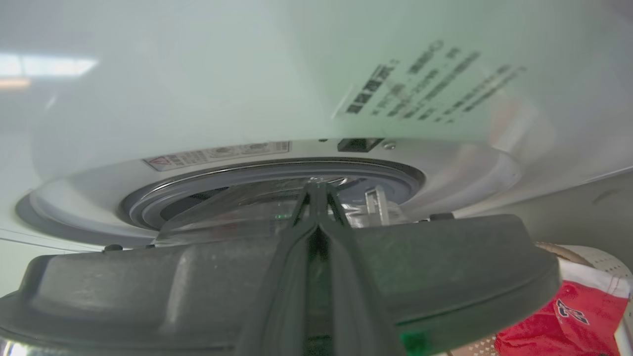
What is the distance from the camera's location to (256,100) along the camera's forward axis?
0.08m

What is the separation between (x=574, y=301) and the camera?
29.2 centimetres

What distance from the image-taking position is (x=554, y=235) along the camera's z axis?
1.094 feet

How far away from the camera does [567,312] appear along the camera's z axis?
1.024 feet

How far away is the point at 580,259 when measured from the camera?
294 mm
